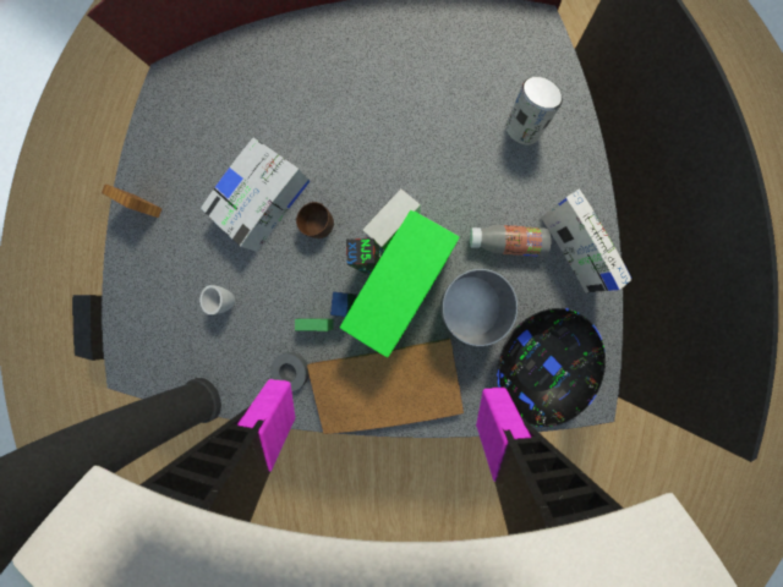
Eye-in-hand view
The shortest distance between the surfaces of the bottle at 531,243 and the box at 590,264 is 1.5 centimeters.
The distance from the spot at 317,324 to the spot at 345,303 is 6.4 centimeters.
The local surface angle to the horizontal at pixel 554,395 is 41 deg.
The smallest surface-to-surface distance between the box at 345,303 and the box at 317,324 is 1.4 centimeters.
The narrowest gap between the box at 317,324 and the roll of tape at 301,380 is 4.4 centimeters.
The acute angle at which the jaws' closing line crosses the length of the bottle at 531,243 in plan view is 1 deg.
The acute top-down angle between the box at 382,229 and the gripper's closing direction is 49 deg.
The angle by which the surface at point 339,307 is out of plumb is 89 deg.
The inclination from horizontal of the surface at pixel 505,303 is 88 deg.
